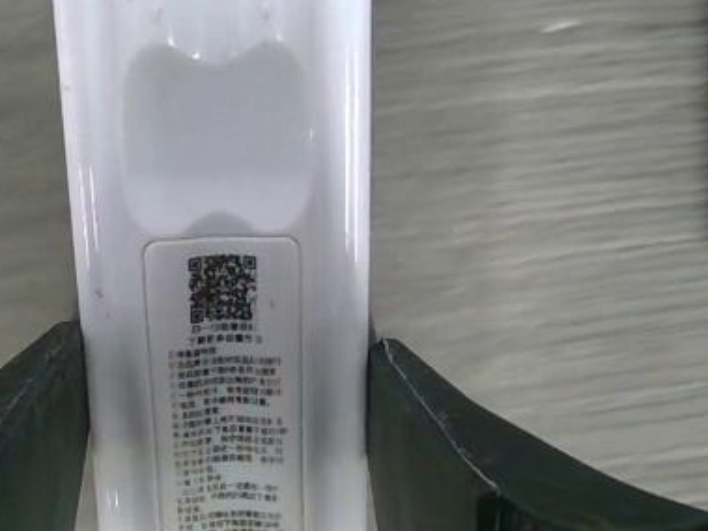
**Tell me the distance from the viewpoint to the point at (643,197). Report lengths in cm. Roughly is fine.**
16

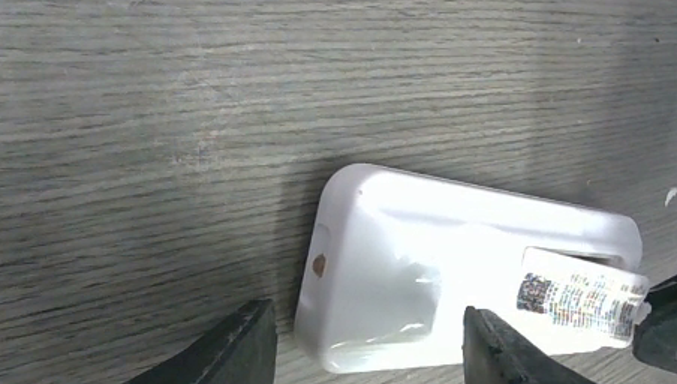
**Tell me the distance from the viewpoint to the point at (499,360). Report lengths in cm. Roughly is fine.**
10

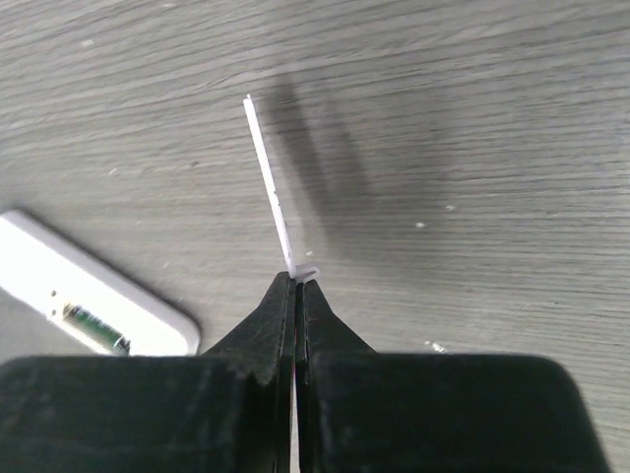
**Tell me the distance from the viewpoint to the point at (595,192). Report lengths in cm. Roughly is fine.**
12

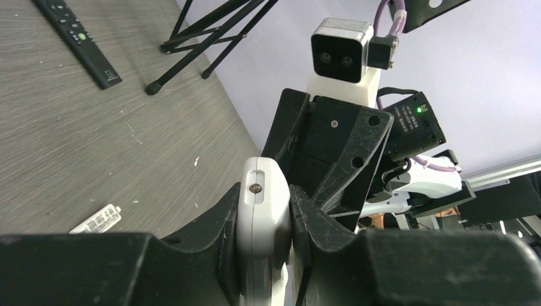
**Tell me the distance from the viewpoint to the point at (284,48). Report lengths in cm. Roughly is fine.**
71

